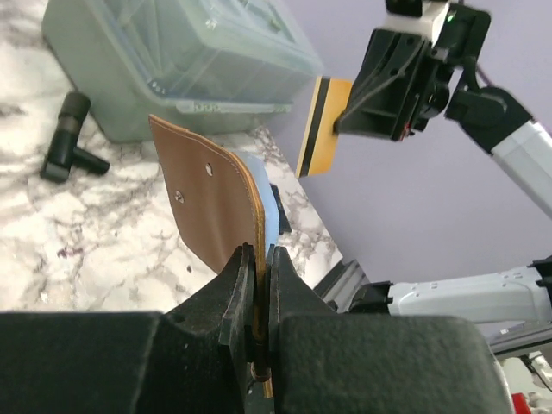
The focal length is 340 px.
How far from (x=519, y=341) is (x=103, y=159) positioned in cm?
83.7

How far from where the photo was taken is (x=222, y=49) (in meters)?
0.382

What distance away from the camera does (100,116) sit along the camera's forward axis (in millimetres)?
429

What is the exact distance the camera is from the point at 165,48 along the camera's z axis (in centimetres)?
36.0

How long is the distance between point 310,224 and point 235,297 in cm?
69.8

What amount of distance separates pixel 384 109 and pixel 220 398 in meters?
0.329

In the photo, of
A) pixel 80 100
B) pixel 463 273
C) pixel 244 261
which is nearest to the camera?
pixel 244 261

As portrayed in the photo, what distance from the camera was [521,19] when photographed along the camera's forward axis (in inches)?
24.01

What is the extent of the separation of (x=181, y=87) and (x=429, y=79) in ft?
0.892

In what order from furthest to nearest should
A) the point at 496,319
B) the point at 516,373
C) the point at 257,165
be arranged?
the point at 516,373 → the point at 496,319 → the point at 257,165

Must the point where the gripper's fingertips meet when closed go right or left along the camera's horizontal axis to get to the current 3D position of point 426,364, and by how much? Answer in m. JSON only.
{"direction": "right", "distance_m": 0.020}

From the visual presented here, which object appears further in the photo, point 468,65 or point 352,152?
point 352,152

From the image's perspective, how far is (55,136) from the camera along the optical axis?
0.362m

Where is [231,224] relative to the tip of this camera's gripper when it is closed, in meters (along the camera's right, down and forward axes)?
(-0.017, -0.012, 0.019)

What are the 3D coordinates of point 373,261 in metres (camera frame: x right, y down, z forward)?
(0.233, 0.125, 0.836)

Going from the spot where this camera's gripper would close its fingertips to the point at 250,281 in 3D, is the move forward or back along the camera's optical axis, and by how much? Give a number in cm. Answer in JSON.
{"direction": "back", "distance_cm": 4.1}

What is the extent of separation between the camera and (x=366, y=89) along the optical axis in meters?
0.315

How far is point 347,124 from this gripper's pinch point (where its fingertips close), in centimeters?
20.2

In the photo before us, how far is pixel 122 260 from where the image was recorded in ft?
1.236

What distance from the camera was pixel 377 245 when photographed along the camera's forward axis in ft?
2.702

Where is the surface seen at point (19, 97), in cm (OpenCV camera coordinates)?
(-29.2, -12.8, 37.5)

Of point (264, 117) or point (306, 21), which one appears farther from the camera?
point (306, 21)

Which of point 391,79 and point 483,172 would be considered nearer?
point 391,79

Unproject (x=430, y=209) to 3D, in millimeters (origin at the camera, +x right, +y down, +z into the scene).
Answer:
(338, -5, 750)

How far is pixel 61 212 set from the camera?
0.350m

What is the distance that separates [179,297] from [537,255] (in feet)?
2.264

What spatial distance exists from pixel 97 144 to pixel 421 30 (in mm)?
393
